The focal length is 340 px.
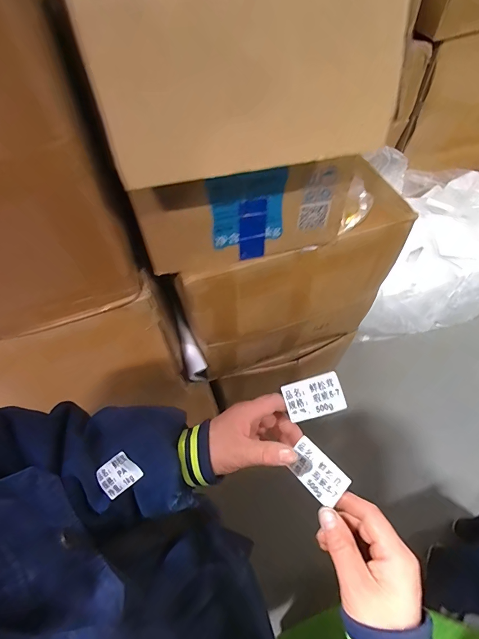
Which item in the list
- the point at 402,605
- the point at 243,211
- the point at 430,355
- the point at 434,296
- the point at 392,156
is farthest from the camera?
the point at 430,355

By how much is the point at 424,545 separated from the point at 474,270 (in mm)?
1053

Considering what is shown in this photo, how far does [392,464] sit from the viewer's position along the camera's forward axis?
128.7 cm

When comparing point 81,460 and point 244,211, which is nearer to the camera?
point 81,460

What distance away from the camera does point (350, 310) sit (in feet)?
2.991

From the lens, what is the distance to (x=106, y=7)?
31.9 centimetres

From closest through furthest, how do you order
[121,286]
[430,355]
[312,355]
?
[121,286] → [312,355] → [430,355]

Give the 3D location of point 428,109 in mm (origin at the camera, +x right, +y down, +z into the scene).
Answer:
(727, -809, 1317)

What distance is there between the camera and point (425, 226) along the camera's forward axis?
1.522m

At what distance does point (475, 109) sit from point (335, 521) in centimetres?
174.7

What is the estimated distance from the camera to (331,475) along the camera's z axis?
327 millimetres

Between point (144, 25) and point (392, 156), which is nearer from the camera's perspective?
point (144, 25)

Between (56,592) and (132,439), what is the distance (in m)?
0.135

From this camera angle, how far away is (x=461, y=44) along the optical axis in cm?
114.1

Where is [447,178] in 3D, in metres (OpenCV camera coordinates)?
(0.920, -0.625, 1.509)

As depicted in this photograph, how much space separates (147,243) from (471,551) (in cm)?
113.6

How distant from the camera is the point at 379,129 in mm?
422

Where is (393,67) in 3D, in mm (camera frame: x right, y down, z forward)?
(172, -282, 382)

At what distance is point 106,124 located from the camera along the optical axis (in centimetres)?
36.4

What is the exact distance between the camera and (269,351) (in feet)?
3.152

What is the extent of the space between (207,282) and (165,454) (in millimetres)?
373

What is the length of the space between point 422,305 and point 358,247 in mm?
876

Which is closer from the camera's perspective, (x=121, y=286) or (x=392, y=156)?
(x=121, y=286)
